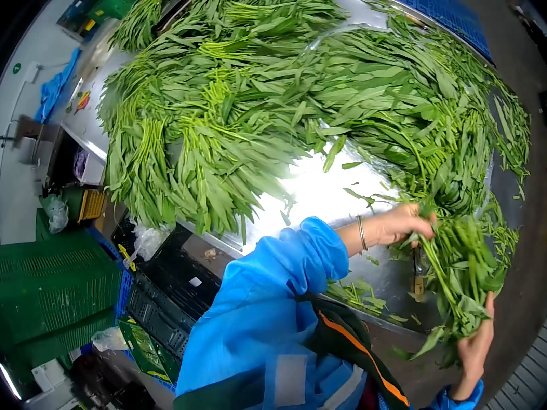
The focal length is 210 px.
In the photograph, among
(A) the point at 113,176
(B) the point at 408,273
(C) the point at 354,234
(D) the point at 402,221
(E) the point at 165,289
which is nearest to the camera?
(D) the point at 402,221

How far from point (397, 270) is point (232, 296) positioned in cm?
44.5

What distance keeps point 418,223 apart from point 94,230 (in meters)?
2.999

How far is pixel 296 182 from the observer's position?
0.504 meters

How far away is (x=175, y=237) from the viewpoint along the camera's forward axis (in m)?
1.197

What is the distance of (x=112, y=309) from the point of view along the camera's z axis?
166.8cm

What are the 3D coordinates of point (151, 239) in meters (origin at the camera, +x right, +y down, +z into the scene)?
(-0.859, 0.234, 1.285)

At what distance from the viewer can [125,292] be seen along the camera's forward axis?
1531mm

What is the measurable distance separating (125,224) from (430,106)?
6.382 ft

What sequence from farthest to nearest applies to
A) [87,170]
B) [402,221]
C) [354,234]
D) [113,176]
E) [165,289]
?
[87,170] > [165,289] > [113,176] > [354,234] > [402,221]

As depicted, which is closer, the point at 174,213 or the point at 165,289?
the point at 174,213

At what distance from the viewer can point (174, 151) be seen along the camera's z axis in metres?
0.572

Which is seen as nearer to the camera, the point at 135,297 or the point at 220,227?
the point at 220,227

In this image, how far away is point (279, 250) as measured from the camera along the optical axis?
303 millimetres

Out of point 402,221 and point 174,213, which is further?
point 174,213

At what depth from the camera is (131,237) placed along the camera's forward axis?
59.94 inches

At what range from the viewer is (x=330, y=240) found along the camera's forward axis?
0.302m

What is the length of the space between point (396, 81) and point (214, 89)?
18.06 inches

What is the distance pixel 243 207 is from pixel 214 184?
93mm

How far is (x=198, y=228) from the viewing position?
506 mm

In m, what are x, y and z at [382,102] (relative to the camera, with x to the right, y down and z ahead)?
(0.221, -0.213, 0.352)

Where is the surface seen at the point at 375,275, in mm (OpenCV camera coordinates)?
(263, 181, 475)

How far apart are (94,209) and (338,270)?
2.583m
